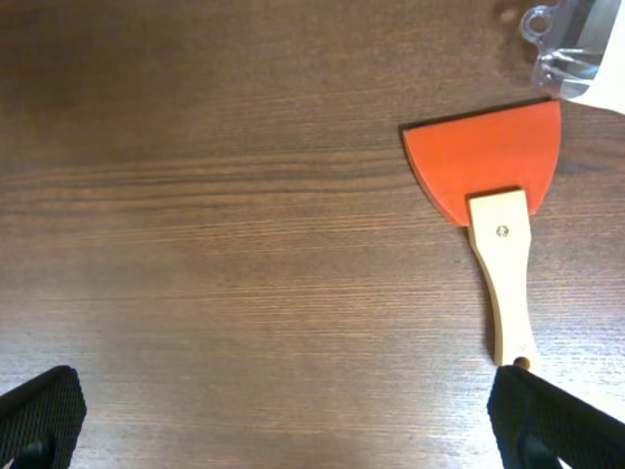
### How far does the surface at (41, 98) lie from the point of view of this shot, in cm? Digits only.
31.7

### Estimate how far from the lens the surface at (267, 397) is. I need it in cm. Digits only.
32.0

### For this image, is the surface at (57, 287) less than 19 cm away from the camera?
Nope.

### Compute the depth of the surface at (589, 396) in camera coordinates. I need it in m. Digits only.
0.301

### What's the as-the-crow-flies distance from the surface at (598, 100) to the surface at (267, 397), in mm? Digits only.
296

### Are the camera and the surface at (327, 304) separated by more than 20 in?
Nope.

